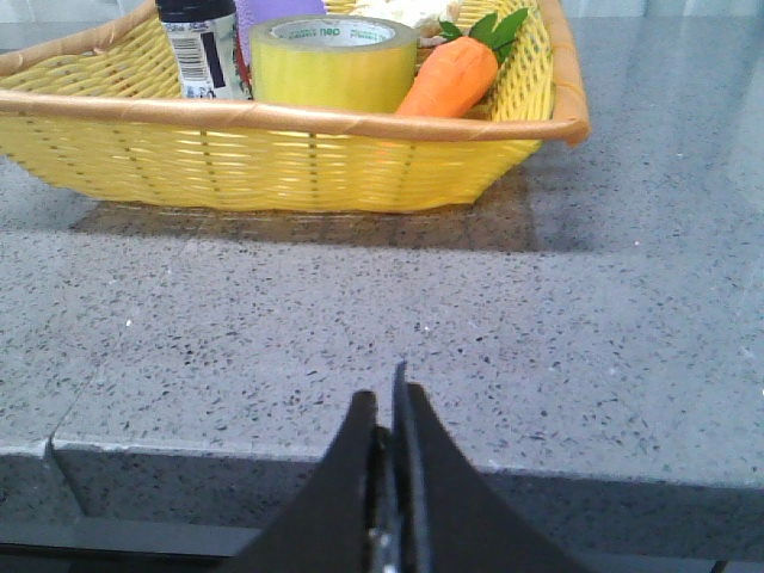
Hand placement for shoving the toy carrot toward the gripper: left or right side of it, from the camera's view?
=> right
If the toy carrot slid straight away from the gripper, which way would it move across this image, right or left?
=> right
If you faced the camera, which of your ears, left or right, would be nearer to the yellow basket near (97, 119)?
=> right
